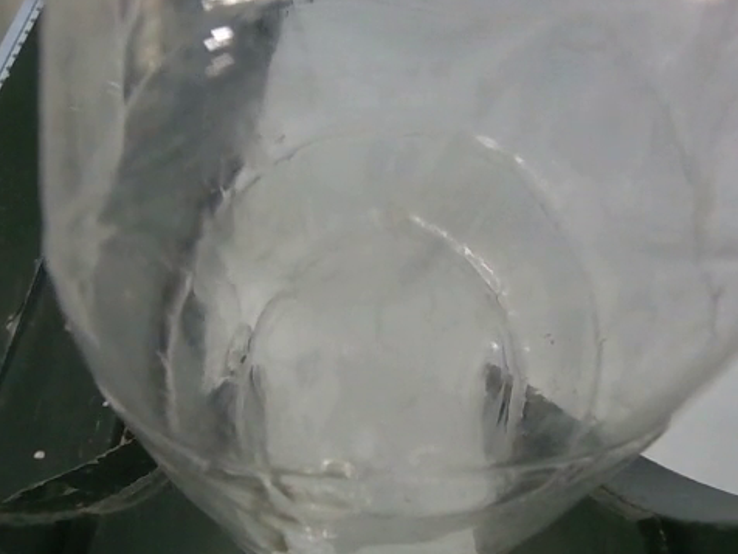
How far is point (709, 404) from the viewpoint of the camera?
414 mm

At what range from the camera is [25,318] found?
0.32 meters

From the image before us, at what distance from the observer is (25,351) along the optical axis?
1.013 ft

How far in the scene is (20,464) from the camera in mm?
284

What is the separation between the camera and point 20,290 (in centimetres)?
32.2

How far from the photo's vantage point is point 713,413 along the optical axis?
0.41 meters

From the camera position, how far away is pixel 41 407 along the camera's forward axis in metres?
0.30

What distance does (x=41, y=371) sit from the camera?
30.7 cm

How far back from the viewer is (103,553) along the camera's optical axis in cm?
6.1

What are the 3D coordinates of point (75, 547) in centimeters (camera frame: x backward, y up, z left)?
(-5.5, -2.5, 2.7)
